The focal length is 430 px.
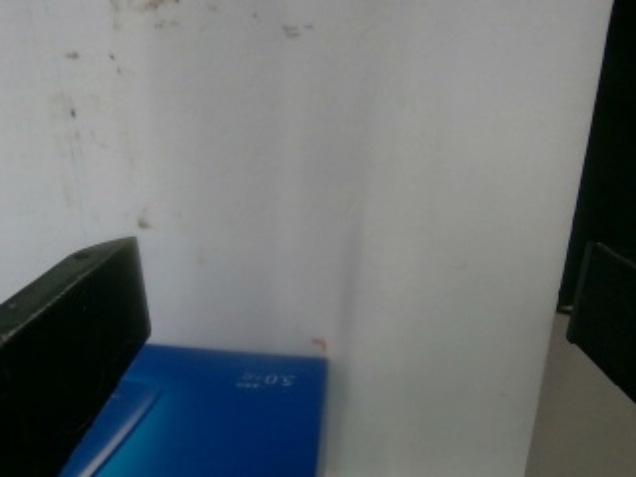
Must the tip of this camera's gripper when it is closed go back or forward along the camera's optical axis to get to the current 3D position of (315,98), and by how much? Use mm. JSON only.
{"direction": "forward", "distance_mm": 126}

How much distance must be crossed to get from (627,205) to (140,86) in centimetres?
29.0

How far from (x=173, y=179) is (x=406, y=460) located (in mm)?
248

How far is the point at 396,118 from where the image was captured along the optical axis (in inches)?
9.43

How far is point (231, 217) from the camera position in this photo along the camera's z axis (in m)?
0.263

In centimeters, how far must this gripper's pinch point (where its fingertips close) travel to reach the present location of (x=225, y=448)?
14.3

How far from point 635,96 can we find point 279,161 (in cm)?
19.7

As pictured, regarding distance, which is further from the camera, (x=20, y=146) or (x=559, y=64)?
(x=20, y=146)

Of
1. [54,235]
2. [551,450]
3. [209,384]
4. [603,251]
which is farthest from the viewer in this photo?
[551,450]

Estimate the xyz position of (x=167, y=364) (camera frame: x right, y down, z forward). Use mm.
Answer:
(-95, 79, 270)

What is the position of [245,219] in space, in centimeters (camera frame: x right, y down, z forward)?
(-4.4, -1.1, 26.3)

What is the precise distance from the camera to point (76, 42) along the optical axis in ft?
0.790

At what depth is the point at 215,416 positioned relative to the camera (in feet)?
0.747

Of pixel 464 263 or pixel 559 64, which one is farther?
pixel 464 263

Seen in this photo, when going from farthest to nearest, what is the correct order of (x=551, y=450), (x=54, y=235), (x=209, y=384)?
(x=551, y=450) → (x=54, y=235) → (x=209, y=384)

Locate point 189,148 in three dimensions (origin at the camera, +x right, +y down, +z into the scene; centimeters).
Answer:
(-7.6, -5.3, 25.3)

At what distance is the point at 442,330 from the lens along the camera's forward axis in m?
0.274

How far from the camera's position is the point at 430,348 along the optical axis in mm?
278

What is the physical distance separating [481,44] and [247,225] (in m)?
0.164

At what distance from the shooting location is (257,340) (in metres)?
0.287

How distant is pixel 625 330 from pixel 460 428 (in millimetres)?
247

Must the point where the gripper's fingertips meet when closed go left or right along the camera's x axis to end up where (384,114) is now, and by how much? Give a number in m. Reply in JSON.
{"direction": "right", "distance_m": 0.028}

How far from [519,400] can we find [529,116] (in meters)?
0.182

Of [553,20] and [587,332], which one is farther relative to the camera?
[553,20]

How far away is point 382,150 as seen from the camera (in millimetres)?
245

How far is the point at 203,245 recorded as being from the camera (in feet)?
0.885

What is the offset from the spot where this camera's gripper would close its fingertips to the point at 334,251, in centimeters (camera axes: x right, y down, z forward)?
(0.2, 0.0, 15.1)
